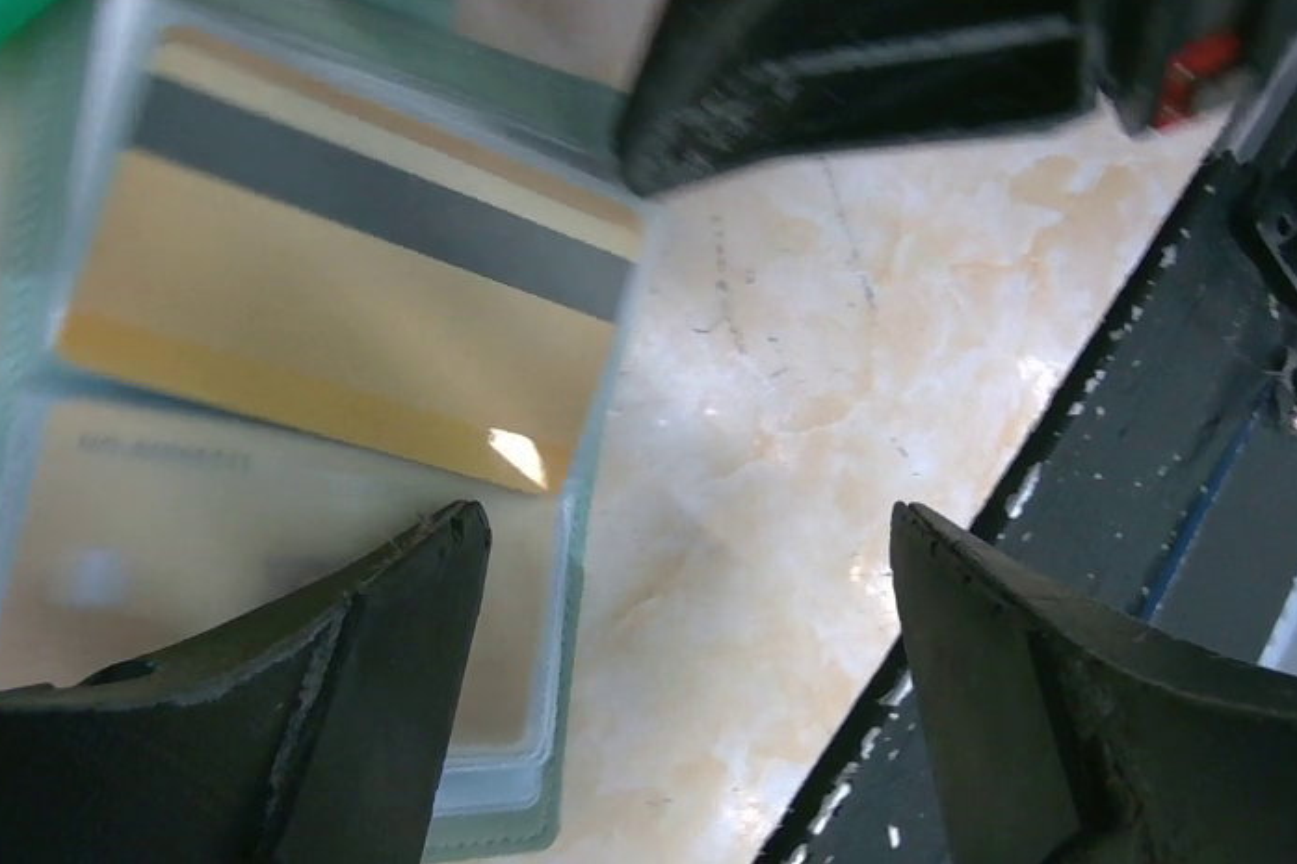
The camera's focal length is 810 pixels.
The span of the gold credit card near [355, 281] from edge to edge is 5.9 centimetres.
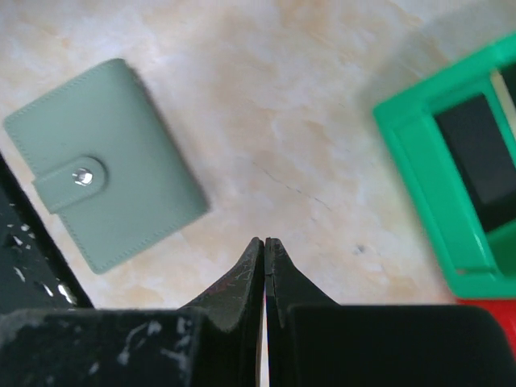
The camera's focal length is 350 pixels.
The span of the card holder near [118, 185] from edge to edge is 8.0 centimetres.
